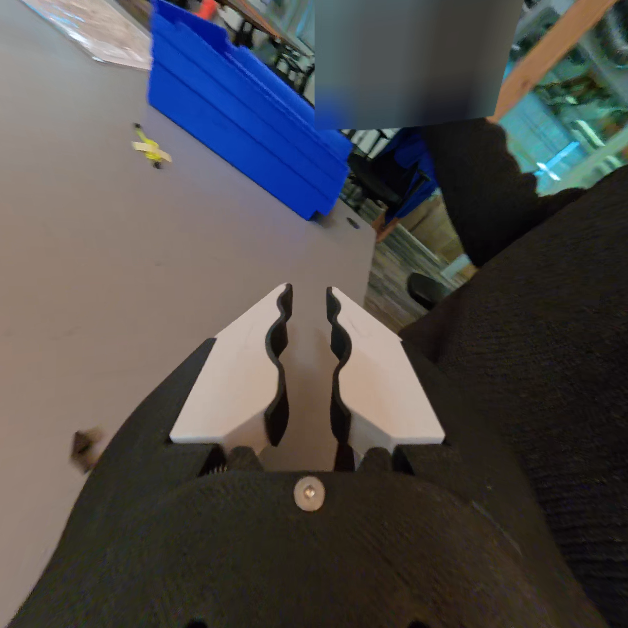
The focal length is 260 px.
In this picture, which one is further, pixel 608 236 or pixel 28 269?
pixel 608 236

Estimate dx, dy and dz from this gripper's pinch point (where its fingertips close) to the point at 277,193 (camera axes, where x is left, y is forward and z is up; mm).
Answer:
(56, 254, 172)

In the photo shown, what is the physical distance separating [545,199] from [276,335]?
1.558 ft

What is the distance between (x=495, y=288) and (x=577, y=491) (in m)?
0.165

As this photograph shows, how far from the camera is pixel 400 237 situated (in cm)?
374.6

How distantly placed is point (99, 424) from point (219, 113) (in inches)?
15.11

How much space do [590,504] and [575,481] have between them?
1.0cm

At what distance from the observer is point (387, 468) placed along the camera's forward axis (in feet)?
0.189

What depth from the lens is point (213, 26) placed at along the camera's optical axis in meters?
0.404

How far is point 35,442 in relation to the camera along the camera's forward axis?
0.117 metres

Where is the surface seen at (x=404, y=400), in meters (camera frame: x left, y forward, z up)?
(-0.025, 0.073, -0.024)

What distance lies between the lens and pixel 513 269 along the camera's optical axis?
0.820ft

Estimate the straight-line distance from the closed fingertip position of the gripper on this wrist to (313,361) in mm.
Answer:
113

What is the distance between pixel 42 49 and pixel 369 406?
49.3cm

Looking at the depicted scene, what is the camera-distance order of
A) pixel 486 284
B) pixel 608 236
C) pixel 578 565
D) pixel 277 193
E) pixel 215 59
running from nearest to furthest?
pixel 578 565
pixel 608 236
pixel 486 284
pixel 215 59
pixel 277 193

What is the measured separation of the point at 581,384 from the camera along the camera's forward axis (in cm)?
16.1

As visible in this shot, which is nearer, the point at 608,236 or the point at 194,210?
the point at 608,236

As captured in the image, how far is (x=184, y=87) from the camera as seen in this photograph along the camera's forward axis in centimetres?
33.3

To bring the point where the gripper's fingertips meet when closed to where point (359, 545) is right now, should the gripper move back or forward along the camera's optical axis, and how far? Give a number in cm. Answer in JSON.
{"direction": "back", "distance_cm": 10.9}

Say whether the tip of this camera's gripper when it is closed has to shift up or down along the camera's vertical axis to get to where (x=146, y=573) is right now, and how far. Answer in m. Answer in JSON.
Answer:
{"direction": "down", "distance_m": 0.055}

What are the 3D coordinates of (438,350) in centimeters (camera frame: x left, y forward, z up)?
(-12.4, 26.2, -3.6)

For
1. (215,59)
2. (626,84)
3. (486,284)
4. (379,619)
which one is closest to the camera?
(379,619)

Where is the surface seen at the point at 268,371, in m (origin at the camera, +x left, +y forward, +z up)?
(0.014, 0.082, -0.018)

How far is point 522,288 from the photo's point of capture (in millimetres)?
228

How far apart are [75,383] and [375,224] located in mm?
2971

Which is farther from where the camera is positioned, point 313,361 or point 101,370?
point 313,361

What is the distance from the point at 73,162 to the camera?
222 mm
